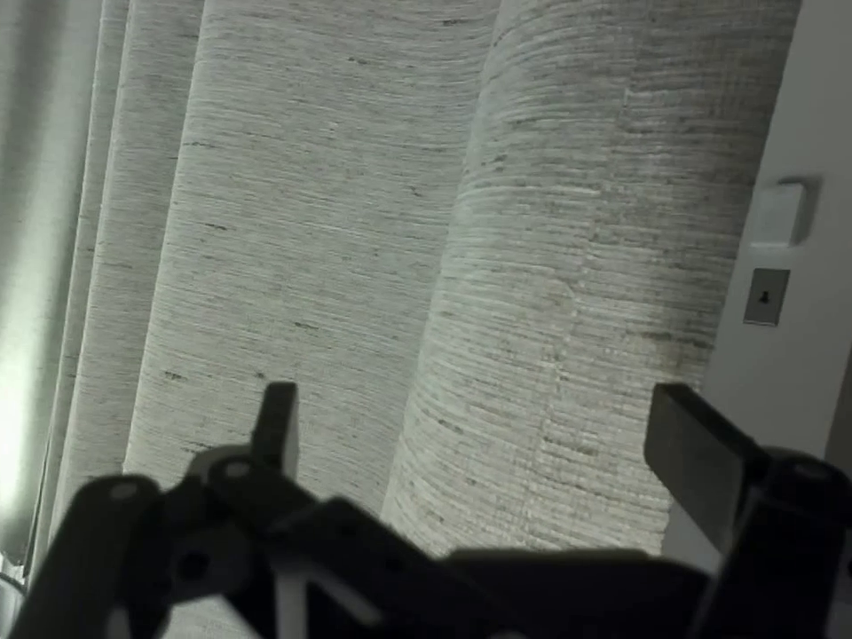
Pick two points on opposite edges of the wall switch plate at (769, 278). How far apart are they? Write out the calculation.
Physical span ≈ 10.0 cm
Edges: (760, 324), (772, 269)
Span in the image = √((772 − 760)² + (324 − 269)²) = 56 px
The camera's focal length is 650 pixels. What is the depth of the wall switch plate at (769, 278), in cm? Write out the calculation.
Distance from the camera = focal length × physical span / span in the image = 650 × 10.0 / 56 = 116.1 cm
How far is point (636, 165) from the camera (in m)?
0.178
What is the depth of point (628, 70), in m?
0.183
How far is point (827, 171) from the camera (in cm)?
107.1
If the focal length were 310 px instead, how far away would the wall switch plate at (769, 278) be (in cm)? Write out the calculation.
Distance from the camera = focal length × physical span / span in the image = 310 × 10.0 / 56 = 55.4 cm
